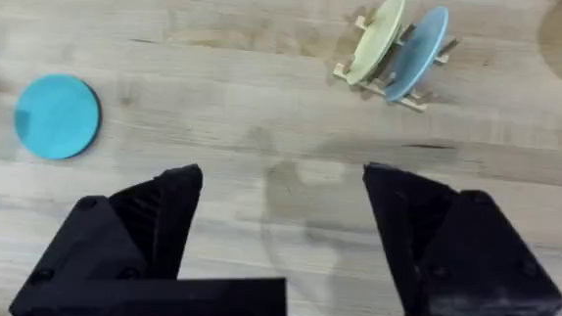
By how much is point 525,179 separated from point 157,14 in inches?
21.02

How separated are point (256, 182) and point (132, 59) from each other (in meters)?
0.238

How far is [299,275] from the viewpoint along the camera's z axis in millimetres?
471

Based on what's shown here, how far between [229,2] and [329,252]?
0.361 metres

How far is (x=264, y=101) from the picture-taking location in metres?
0.476

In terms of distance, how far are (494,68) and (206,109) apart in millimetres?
384

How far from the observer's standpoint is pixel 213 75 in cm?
47.9

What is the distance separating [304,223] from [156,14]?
0.348m

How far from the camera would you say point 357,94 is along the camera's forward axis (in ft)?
1.547

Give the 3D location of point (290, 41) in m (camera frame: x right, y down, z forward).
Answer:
(0.012, -0.156, 0.476)

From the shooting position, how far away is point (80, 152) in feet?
1.585

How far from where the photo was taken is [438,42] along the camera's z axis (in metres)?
0.349

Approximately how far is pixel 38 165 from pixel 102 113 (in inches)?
4.41

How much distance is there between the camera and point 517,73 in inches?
18.28

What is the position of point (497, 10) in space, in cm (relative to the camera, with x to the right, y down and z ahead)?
(28.6, -19.5, 46.6)

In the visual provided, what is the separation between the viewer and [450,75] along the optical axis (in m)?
0.468

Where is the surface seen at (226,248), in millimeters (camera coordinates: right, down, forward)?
(-72, 120, 475)

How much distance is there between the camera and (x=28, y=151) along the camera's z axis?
19.15 inches
